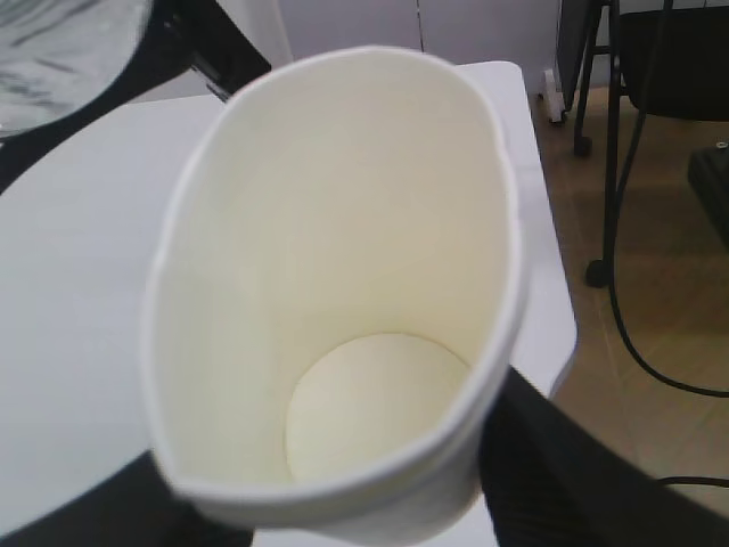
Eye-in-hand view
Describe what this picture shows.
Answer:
An empty cream-coloured cup is held between dark gripper fingers above a white table, with a clear object at the upper left and black furniture legs and cables over a brown floor on the right.
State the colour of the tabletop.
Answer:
The tabletop is white.
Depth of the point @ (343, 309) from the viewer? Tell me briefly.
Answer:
The point @ (343, 309) sits about 15 centimetres away.
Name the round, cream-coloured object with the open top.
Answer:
It is an empty cup.
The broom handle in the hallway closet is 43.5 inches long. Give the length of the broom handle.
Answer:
The broom handle is 43.5 inches long.
